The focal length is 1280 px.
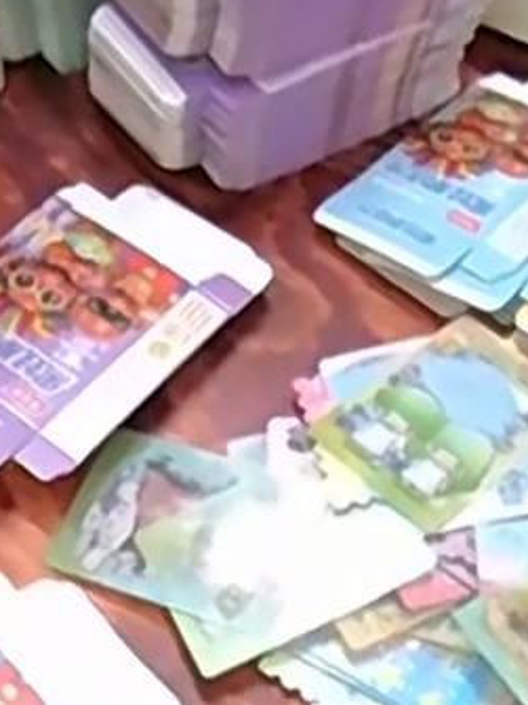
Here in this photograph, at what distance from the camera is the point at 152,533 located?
1.486ft

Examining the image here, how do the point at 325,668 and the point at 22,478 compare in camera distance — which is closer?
the point at 325,668

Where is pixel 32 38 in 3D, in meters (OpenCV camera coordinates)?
(-0.105, -0.142, 0.585)

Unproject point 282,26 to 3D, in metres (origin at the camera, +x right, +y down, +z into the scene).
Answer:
(0.007, -0.127, 0.505)

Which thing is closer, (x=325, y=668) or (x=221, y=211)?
(x=325, y=668)

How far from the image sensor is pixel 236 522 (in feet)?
1.483

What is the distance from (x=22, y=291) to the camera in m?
0.493

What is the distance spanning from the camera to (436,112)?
58.8 cm

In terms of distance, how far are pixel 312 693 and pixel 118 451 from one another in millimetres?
116

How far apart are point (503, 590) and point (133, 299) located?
0.178 meters

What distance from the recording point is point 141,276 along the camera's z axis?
1.645ft

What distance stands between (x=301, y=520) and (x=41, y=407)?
0.338 ft

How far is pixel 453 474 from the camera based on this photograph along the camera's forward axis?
456mm

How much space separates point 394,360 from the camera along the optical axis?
0.496 meters

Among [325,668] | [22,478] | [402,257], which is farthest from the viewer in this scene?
[402,257]

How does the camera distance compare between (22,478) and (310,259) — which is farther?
(310,259)

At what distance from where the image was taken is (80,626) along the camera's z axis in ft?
1.411

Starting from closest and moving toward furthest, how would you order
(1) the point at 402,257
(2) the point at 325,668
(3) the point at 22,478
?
(2) the point at 325,668 < (3) the point at 22,478 < (1) the point at 402,257

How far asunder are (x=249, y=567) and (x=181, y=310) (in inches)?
4.23

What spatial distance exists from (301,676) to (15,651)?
0.095 meters

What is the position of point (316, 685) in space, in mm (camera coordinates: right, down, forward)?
(17, 110, 420)

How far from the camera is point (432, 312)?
51.6 centimetres

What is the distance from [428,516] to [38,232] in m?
0.194
